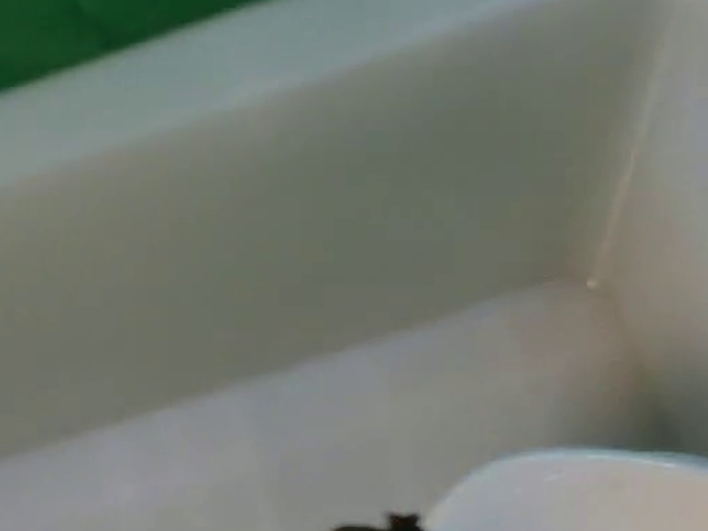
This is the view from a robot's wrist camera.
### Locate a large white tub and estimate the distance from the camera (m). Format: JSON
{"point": [136, 215], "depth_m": 0.341}

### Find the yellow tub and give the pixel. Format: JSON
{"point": null}

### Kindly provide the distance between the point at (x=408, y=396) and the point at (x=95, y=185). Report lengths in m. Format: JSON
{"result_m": 0.151}

